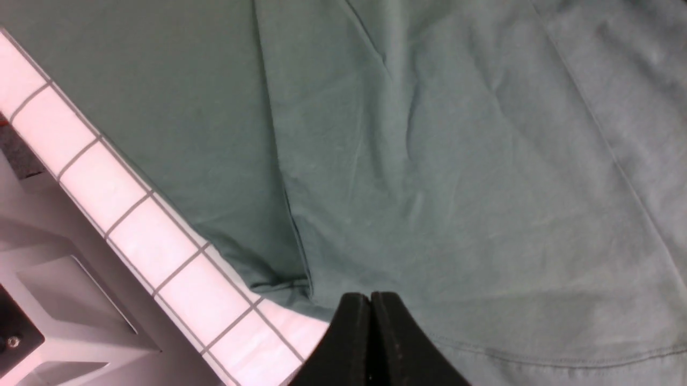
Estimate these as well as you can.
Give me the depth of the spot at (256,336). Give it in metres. Estimated at 0.317 m.
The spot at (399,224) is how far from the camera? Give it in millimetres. That's 308 mm.
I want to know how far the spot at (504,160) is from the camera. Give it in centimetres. 30.5 cm, roughly.
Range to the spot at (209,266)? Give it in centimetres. The camera is 31.9 cm from the spot at (209,266).
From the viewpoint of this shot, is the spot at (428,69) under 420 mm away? Yes
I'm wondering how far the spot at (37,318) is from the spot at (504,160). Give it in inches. Around 14.1 in, point to point.
